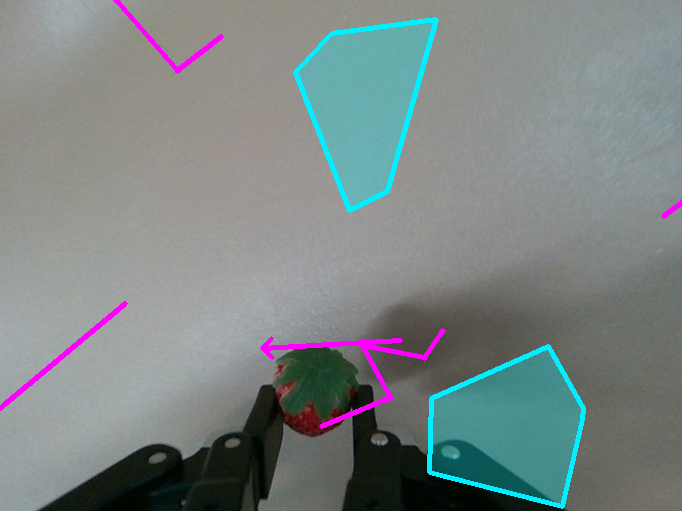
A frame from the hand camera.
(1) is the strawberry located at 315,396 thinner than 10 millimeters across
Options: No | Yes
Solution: No
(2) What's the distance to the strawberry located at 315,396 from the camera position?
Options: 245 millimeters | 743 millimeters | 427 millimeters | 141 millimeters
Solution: 141 millimeters
